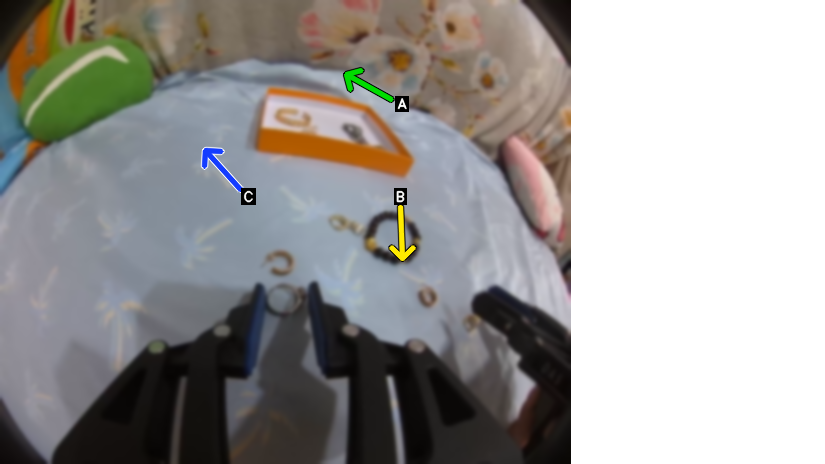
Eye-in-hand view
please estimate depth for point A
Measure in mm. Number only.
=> 414
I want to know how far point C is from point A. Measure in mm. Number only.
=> 415
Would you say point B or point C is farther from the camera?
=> point C
